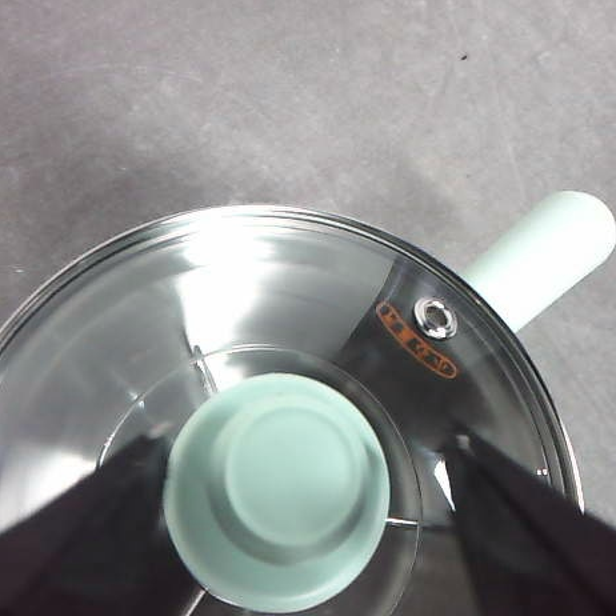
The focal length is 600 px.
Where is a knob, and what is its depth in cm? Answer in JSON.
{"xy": [276, 490], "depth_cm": 10.9}
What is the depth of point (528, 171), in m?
0.37
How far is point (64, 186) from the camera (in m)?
0.33
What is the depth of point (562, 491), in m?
0.17
